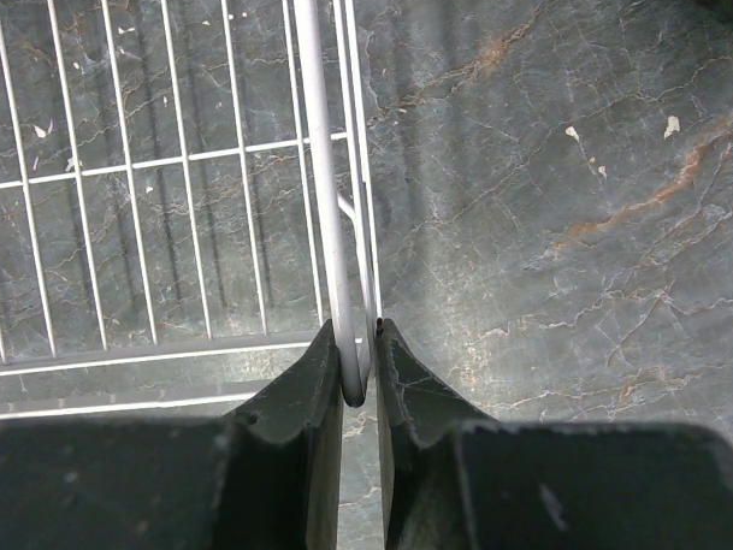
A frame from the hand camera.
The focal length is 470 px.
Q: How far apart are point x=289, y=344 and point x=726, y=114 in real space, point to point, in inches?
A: Looks like 9.8 inches.
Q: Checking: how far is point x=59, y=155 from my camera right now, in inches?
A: The depth is 10.2 inches.
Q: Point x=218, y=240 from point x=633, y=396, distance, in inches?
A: Roughly 9.4 inches in a straight line.
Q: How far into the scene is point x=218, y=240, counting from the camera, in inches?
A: Approximately 10.1 inches.
